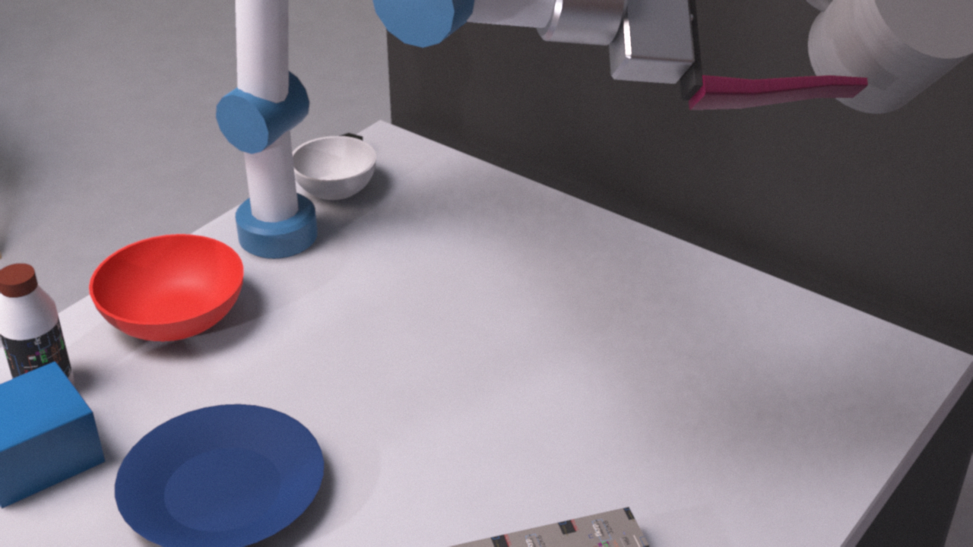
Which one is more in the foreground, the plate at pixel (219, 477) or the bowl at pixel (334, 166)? The plate
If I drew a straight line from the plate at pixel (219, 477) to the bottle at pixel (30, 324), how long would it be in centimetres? 20.1 centimetres
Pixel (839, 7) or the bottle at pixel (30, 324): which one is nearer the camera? Pixel (839, 7)
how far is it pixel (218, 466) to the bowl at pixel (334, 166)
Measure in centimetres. 44.9 centimetres
